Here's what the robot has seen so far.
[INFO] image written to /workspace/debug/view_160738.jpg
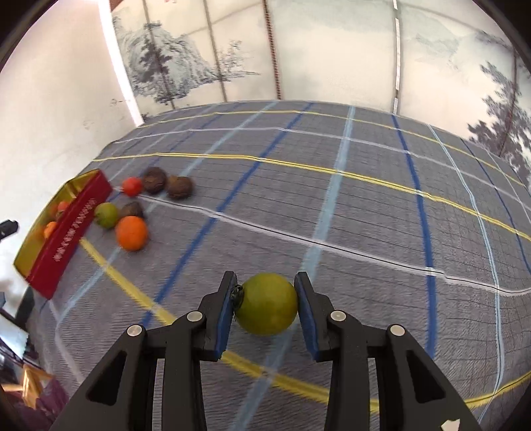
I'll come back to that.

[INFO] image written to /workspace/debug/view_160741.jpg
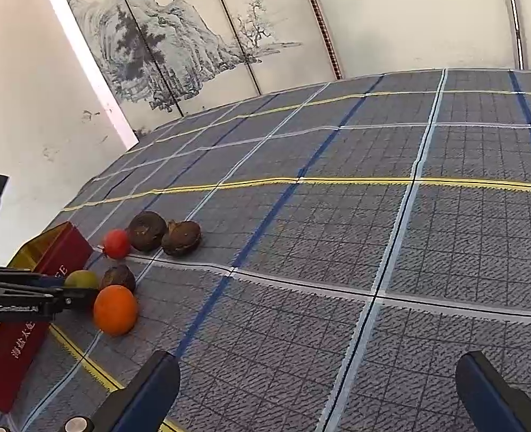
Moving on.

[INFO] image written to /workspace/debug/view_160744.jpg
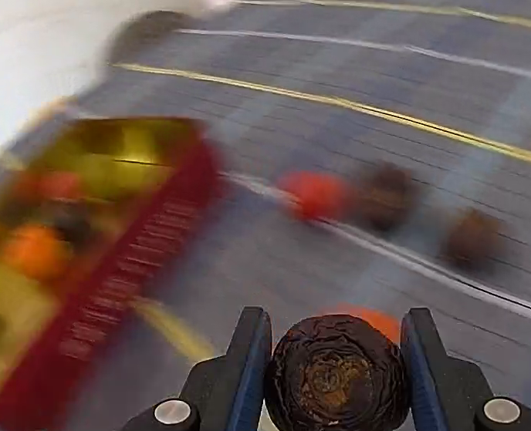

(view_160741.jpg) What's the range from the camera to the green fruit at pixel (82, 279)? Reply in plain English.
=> The green fruit at pixel (82, 279) sits about 26.9cm away.
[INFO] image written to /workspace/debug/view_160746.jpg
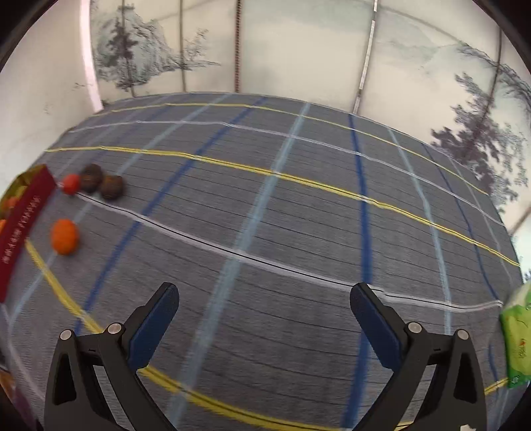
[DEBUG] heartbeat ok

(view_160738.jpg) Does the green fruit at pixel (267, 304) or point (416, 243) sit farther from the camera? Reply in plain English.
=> It's point (416, 243).
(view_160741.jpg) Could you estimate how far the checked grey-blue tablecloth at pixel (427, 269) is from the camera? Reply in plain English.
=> Approximately 16.0cm.
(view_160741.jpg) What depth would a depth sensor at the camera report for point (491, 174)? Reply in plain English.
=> Its depth is about 19.7cm.
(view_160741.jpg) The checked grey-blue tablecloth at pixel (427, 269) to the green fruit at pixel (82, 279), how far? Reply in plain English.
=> Approximately 28.3cm.
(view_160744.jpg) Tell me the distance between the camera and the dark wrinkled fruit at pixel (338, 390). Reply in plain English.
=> 9.5cm from the camera.
